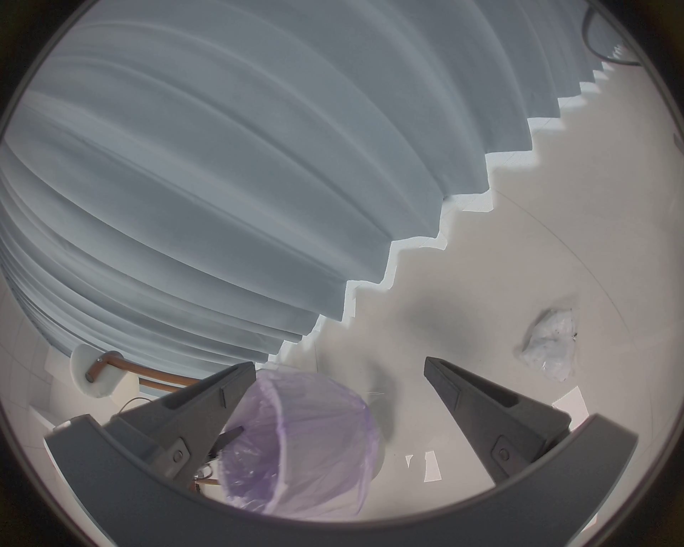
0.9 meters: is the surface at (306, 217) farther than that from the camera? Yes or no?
no
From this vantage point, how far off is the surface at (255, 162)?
0.315 meters
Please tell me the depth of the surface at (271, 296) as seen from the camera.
0.469 meters
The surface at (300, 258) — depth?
0.553 meters
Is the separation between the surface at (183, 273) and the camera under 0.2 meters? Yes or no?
no
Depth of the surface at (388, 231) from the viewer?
0.528 meters
